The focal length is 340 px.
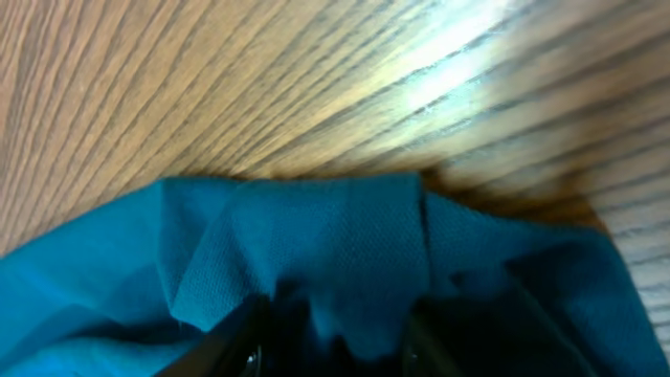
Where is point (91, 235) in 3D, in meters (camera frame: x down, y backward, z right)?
(0.026, -0.182, -0.130)

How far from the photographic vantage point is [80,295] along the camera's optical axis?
197 millimetres

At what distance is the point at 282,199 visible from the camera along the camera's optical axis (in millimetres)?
101

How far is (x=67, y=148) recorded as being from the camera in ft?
0.624

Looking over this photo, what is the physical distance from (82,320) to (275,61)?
202mm

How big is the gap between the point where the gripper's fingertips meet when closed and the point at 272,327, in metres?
0.019

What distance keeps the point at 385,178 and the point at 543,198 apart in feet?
0.135

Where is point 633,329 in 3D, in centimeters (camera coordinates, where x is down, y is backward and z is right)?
(3.4, -8.0, 7.2)

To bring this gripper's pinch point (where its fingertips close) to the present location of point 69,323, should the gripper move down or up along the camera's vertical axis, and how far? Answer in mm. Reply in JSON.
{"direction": "down", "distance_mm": 51}

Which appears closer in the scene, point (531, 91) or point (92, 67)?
point (531, 91)

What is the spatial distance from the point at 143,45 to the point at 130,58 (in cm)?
1.1

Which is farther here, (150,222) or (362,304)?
(150,222)

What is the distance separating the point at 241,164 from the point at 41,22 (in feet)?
0.439

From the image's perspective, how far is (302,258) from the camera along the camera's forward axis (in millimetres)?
93

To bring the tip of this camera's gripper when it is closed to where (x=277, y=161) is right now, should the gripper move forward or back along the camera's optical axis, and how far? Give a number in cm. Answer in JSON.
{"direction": "forward", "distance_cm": 2.9}

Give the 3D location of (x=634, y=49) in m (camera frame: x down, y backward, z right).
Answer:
(-0.029, -0.071, 0.064)

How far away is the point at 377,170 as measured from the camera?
0.350 ft

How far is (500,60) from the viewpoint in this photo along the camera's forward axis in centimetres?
8.3

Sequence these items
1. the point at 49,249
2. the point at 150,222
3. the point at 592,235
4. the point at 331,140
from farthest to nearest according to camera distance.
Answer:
the point at 49,249, the point at 150,222, the point at 331,140, the point at 592,235

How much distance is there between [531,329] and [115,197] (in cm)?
19.5

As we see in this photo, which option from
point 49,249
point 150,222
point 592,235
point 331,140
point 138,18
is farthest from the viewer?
point 49,249

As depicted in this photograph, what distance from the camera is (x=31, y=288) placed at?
228 millimetres

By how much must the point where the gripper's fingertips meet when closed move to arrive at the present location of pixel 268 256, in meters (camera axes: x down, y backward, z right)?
(-0.015, -0.003, -0.018)

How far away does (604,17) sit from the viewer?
0.236 ft

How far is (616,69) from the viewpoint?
0.241 ft

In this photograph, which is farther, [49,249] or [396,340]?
[49,249]

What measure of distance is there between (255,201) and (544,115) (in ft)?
0.269
